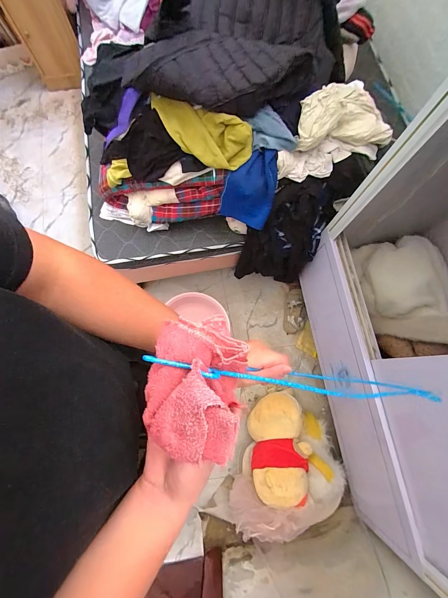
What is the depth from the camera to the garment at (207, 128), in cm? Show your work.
Opposite edges: (151, 107), (252, 134)
Real size across the line of sight ≈ 33.0 cm
Size in the image = √((252 - 151)² + (134 - 107)²) = 105 px
Focal length ≈ 270 px
Distance = focal length × real size / size in the image = 270 × 33.0 / 105 = 84.9 cm
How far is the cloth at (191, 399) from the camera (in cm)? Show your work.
Opposite edges: (211, 318), (193, 463)
Real size across the line of sight ≈ 12.5 cm
Size in the image = √((211 - 193)² + (463 - 318)²) = 146 px
Distance = focal length × real size / size in the image = 270 × 12.5 / 146 = 23.1 cm
